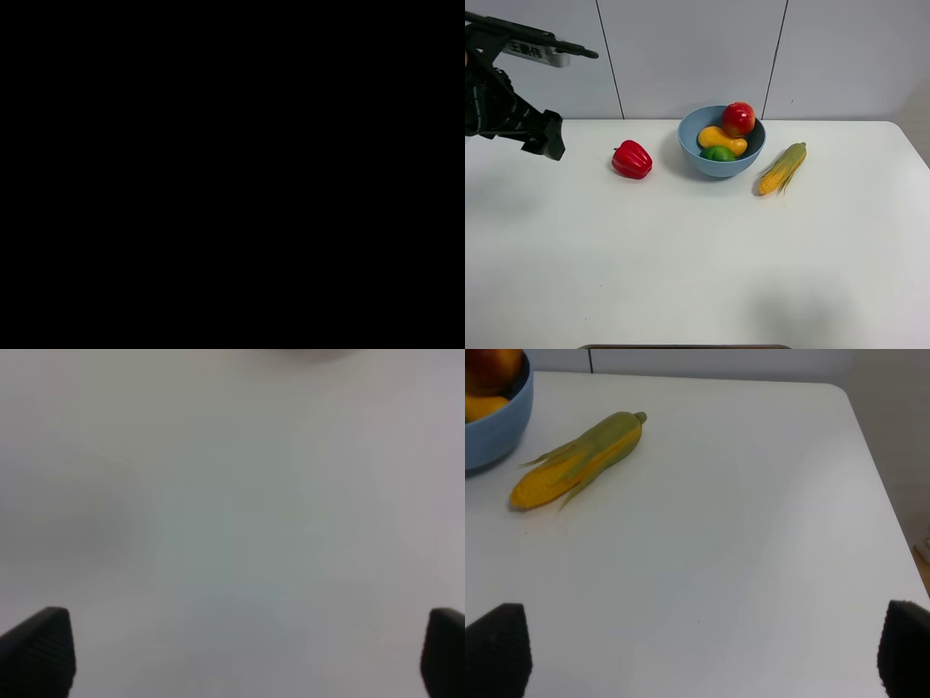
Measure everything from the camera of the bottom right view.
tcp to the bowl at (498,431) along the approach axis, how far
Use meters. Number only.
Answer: 0.383
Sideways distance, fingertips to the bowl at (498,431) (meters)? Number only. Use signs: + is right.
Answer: -0.216
